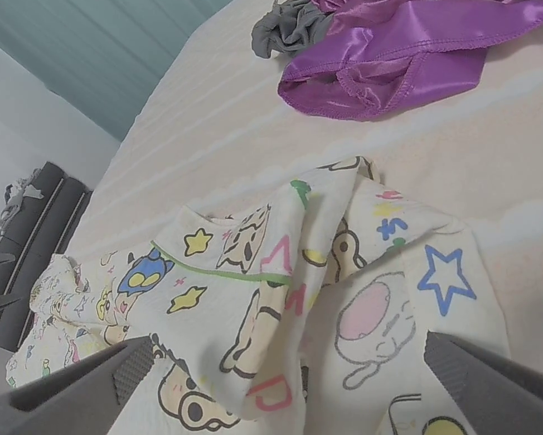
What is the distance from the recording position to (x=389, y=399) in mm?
91

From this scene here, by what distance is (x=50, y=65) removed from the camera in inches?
60.77

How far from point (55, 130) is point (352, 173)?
234.0 centimetres

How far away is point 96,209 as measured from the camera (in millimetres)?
495

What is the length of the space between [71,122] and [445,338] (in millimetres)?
2456

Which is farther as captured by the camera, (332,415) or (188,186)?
(188,186)

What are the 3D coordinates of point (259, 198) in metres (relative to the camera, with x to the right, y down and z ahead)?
(-0.008, -0.013, 0.200)

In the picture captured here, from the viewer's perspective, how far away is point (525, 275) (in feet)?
0.269

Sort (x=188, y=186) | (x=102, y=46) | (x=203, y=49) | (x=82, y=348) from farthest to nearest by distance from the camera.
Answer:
(x=102, y=46)
(x=203, y=49)
(x=188, y=186)
(x=82, y=348)

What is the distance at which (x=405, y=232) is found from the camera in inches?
4.06

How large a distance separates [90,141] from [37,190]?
0.569m

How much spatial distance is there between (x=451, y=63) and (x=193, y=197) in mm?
228

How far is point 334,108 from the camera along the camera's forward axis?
0.196 m

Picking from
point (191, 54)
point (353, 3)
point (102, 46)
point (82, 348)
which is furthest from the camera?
point (102, 46)

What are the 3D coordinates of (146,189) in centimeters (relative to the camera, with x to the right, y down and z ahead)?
(-16.3, -3.5, 35.5)

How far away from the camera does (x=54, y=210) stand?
64.55 inches

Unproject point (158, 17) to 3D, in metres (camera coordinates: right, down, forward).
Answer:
(-0.646, -1.109, 1.334)

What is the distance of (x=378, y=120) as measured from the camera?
168 mm

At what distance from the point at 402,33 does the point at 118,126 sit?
2.350 metres

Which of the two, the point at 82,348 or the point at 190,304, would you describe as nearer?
the point at 190,304

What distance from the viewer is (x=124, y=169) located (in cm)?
50.1

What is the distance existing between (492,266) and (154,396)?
0.160 m

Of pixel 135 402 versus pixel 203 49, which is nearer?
pixel 135 402
